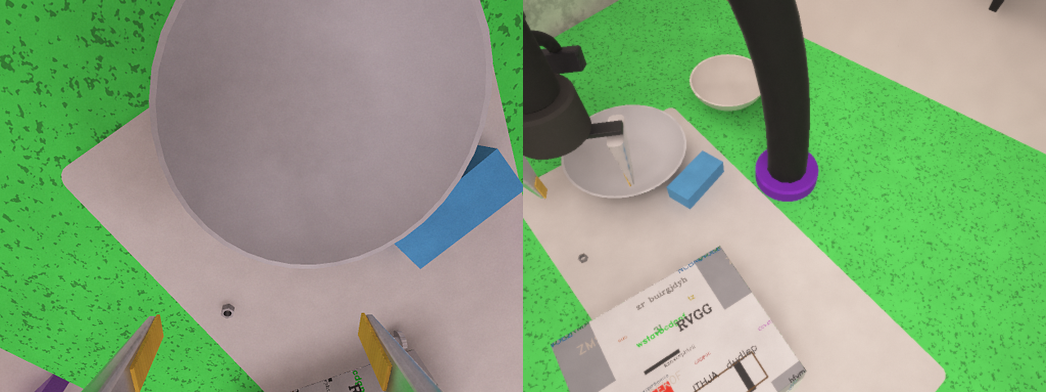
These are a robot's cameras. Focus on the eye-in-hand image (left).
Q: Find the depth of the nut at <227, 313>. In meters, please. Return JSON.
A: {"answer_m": 0.199}
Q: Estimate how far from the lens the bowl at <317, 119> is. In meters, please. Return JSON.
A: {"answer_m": 0.147}
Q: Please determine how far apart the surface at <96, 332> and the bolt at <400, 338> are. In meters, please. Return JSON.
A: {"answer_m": 0.255}
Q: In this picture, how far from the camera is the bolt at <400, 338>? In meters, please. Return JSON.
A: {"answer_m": 0.206}
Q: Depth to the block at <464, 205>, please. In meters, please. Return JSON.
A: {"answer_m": 0.150}
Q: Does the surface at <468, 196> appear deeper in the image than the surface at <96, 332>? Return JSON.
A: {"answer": false}
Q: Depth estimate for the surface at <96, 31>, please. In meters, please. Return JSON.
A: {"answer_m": 0.131}
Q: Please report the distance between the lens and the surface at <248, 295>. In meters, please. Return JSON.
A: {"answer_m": 0.196}
